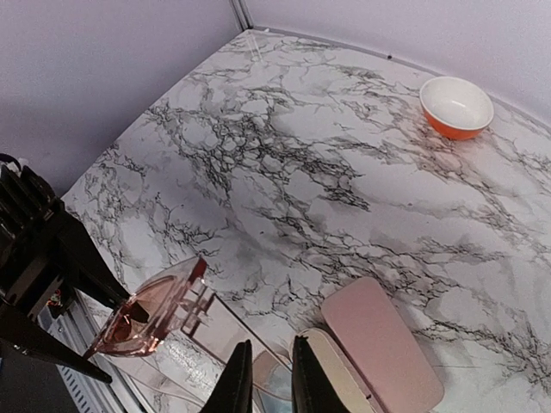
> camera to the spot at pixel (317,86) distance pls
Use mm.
Somewhere near 520 mm.
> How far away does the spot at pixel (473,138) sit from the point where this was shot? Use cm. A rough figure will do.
About 38 cm from the camera.
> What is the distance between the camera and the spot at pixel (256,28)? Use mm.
The spot at pixel (256,28) sits about 731 mm away.
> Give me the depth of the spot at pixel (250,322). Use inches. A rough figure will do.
13 in, roughly.
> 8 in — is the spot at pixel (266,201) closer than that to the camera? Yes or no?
No.
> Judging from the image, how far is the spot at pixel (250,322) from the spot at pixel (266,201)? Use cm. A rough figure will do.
Around 17 cm, point to point.
